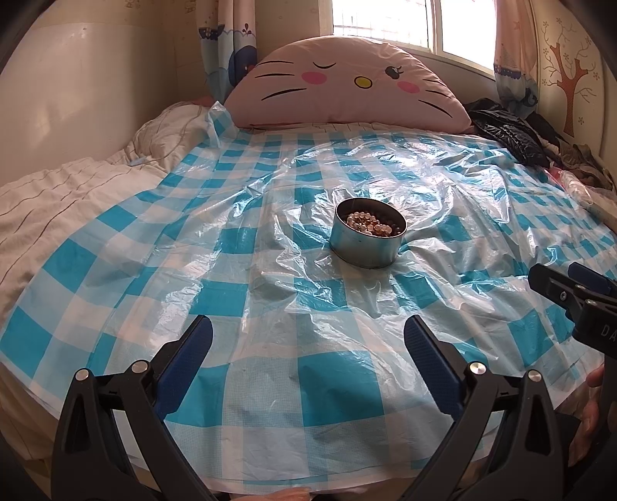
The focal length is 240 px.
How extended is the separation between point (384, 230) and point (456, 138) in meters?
0.798

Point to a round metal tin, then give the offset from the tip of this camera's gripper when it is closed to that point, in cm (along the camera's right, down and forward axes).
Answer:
(365, 246), offset (7.0, -4.0, 14.4)

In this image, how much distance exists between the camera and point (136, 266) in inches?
8.79

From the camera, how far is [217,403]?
137 millimetres

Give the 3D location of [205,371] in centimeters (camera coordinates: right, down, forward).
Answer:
(-8.0, 9.6, 16.0)

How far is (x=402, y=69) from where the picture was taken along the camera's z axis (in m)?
0.733

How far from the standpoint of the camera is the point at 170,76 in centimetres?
81.2

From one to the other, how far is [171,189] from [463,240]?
1.777ft

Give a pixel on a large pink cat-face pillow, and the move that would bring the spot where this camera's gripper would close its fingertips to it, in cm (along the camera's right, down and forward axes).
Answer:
(347, 86), offset (16.1, -68.4, 63.8)

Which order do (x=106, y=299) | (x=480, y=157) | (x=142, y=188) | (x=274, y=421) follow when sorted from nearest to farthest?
1. (x=274, y=421)
2. (x=106, y=299)
3. (x=142, y=188)
4. (x=480, y=157)

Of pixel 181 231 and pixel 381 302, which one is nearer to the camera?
pixel 381 302

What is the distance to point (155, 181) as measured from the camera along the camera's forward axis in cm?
43.6

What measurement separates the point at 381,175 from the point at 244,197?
0.299 metres

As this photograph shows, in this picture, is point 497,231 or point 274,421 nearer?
point 274,421

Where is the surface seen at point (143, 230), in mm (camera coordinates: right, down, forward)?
(-225, -28, 272)

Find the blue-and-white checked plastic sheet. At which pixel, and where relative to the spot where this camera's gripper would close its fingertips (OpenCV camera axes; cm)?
[269, 293], offset (-3.8, 0.9, 11.1)

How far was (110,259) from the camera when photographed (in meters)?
0.203

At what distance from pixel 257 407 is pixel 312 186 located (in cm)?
38.3

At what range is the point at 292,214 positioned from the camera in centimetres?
36.1

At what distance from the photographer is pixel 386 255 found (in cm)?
28.3
